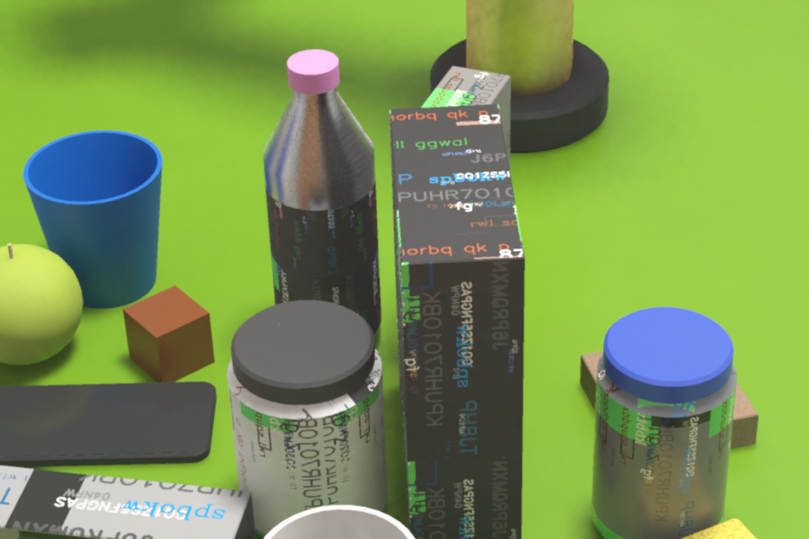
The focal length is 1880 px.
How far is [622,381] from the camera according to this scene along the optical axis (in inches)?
38.56

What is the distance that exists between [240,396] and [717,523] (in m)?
0.273

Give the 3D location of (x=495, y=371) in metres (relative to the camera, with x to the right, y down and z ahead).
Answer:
(0.047, 0.053, 0.974)

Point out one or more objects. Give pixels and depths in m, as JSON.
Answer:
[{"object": "bottle", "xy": [323, 196], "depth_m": 1.110}, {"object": "jar", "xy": [307, 411], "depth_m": 0.992}]

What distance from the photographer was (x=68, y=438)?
112.6cm

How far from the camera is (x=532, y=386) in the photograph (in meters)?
1.167

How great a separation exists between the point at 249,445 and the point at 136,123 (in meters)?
0.486

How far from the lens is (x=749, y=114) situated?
4.680ft

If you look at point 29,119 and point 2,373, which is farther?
point 29,119

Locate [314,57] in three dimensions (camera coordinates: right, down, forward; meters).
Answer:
(-0.053, -0.124, 1.100)

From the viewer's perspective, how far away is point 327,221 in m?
1.121

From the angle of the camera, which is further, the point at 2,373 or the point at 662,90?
the point at 662,90

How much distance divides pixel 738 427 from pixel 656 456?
13.1 centimetres

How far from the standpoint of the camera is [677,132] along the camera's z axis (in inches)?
55.45

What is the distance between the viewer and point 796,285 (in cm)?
124.6

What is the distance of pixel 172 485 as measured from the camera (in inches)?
41.08

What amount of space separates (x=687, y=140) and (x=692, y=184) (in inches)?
2.42

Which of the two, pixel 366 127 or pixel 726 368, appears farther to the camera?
pixel 366 127
